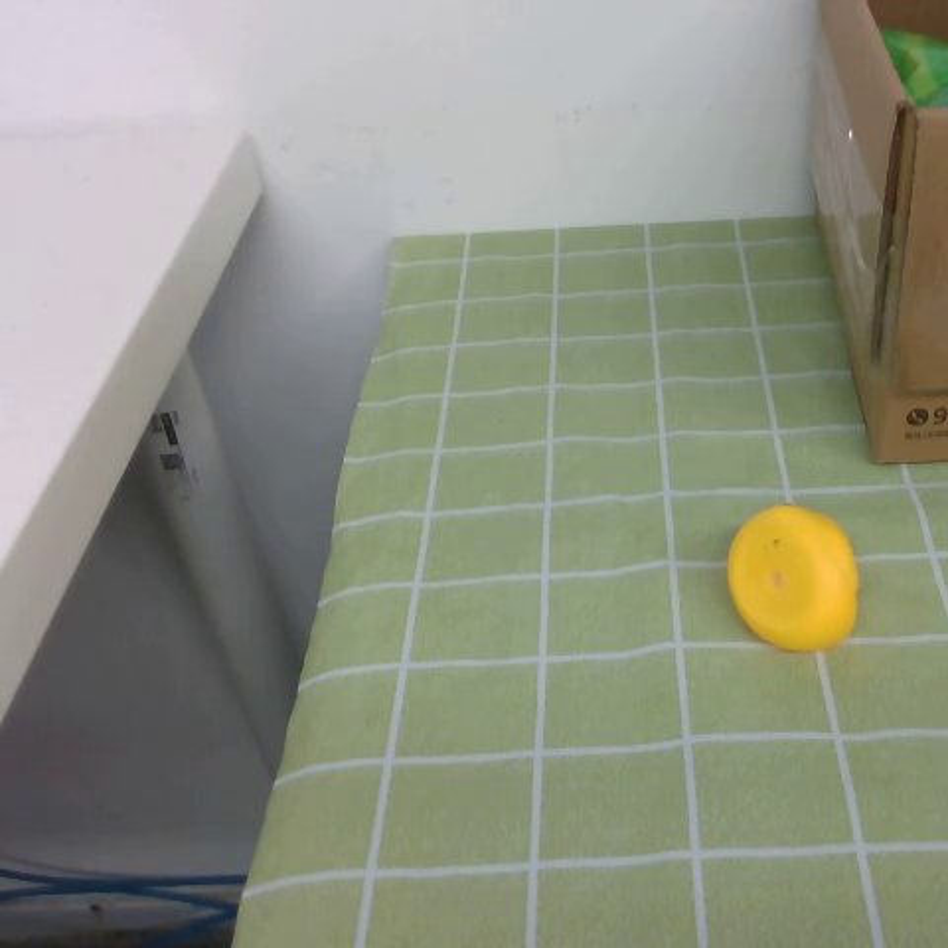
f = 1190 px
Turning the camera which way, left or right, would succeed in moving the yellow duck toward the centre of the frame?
right
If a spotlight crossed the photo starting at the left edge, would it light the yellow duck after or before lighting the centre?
after
